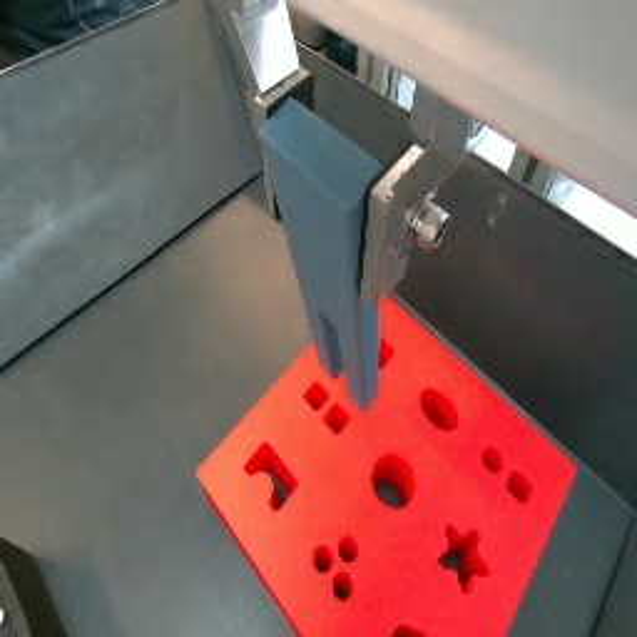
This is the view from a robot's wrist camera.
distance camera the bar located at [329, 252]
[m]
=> 0.131 m
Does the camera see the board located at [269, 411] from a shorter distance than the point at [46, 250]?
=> Yep
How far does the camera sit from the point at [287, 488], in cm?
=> 35.6 cm
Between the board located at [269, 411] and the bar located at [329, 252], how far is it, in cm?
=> 23.5 cm
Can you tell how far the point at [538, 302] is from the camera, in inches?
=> 13.9 in
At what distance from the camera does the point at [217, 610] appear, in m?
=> 0.318 m
